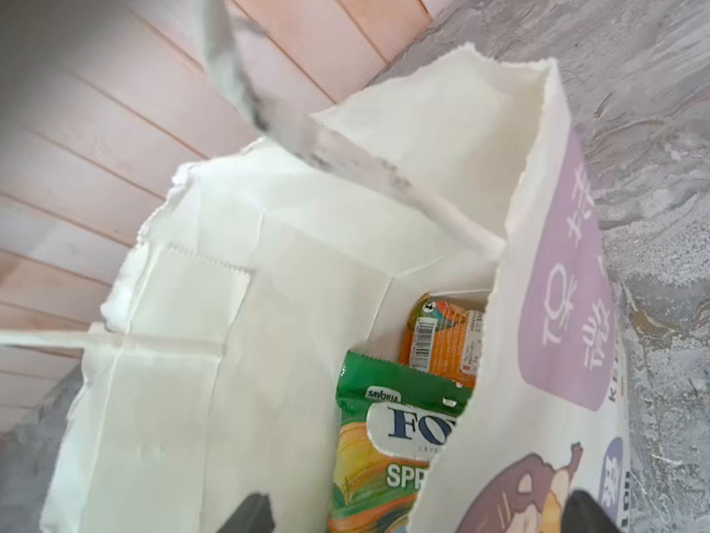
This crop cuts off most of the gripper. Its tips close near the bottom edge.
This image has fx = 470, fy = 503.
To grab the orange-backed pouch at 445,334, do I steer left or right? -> Right.
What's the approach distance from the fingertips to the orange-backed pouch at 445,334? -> 192 millimeters.
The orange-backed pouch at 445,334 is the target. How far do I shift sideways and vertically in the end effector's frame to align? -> Right 14 millimeters, down 95 millimeters.
